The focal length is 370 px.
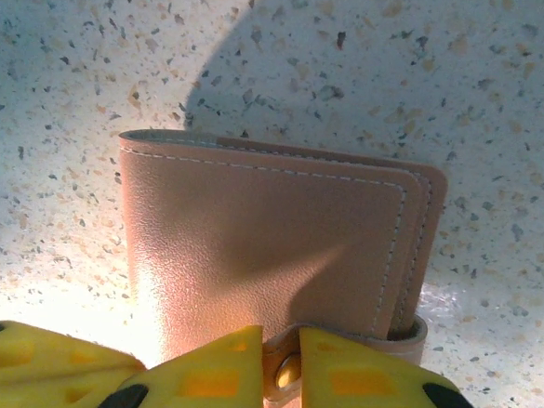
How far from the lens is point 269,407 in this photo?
3.69 inches

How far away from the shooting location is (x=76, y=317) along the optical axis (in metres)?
0.135

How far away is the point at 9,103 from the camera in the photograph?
0.113 m

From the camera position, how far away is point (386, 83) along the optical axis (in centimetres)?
8.4

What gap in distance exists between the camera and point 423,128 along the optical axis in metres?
0.085

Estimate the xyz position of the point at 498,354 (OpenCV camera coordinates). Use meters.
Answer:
(0.063, 0.042, 0.098)

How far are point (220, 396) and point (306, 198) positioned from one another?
0.042 m

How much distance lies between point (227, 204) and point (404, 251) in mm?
41

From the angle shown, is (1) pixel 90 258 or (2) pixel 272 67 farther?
(1) pixel 90 258

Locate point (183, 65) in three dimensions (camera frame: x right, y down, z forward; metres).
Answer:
(-0.023, -0.036, 0.095)

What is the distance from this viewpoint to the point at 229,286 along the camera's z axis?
0.091 meters

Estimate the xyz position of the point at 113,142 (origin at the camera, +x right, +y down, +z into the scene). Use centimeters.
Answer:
(-4.6, -1.8, 10.7)

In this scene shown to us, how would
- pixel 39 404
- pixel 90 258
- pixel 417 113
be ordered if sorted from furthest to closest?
pixel 90 258, pixel 417 113, pixel 39 404

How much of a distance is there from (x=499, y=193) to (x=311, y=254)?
4.7 cm

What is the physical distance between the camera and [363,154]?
9.0 centimetres

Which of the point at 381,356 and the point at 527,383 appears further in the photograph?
the point at 527,383

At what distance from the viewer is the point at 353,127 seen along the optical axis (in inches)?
3.51

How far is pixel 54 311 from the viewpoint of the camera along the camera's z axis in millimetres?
137

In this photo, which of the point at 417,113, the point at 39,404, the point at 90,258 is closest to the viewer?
the point at 39,404

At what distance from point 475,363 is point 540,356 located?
1.6cm

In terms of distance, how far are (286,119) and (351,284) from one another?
0.143ft
